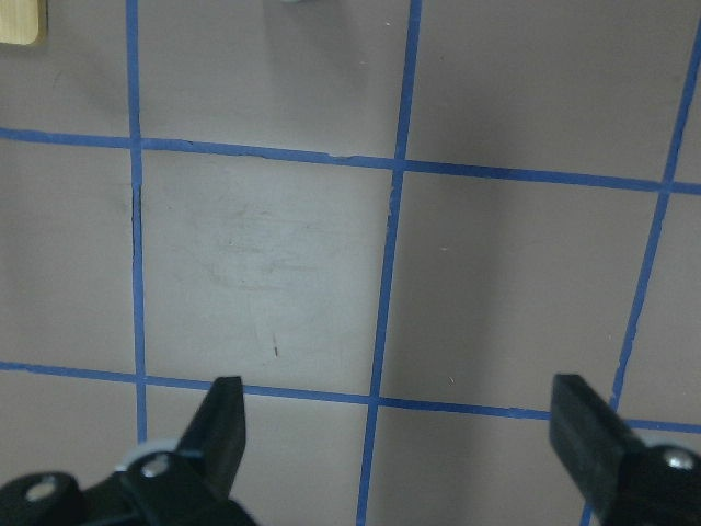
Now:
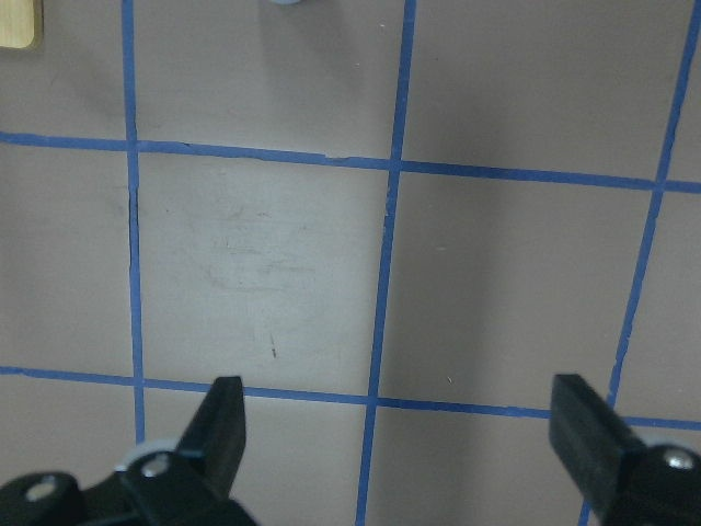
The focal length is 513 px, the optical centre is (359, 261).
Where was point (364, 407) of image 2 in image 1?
[365, 406]
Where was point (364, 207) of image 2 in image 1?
[367, 207]
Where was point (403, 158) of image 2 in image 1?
[407, 157]
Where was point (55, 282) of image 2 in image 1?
[58, 278]
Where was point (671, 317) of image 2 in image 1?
[676, 319]
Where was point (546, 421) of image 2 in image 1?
[546, 422]
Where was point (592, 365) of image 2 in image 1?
[595, 367]
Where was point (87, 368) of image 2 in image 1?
[89, 365]
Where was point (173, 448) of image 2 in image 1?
on the gripper
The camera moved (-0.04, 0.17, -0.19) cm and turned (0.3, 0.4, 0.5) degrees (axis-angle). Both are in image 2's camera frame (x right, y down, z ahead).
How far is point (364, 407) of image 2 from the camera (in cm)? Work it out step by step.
Same point in image 1: (365, 406)
Lens distortion: small
Corrected for the turn = (365, 406) rotated by (-0.3, -0.4, -0.5) degrees = (363, 409)
Parallax in y = 409 - 407 = 2 px, too small to triangulate
Depth by eye ≈ 52.4 cm
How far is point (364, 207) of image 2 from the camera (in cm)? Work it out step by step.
Same point in image 1: (367, 207)
Lens distortion: small
Corrected for the turn = (367, 207) rotated by (-0.3, -0.4, -0.5) degrees = (363, 210)
Parallax in y = 210 - 207 = 3 px, too small to triangulate
Depth by eye ≈ 47.3 cm
